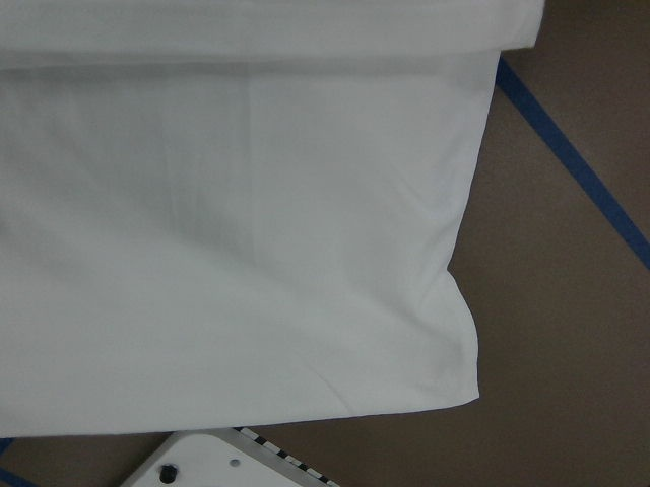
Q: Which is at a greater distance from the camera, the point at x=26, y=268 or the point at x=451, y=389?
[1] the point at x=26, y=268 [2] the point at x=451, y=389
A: [2] the point at x=451, y=389
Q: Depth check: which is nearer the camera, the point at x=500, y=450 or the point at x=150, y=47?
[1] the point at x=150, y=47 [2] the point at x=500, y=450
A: [1] the point at x=150, y=47
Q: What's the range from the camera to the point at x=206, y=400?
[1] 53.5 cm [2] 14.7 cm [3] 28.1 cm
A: [3] 28.1 cm
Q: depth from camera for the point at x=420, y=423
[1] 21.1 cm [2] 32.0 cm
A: [2] 32.0 cm
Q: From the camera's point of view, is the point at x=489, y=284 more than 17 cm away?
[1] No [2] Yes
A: [2] Yes
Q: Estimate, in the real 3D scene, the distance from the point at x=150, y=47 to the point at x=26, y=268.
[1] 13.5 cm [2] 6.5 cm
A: [1] 13.5 cm
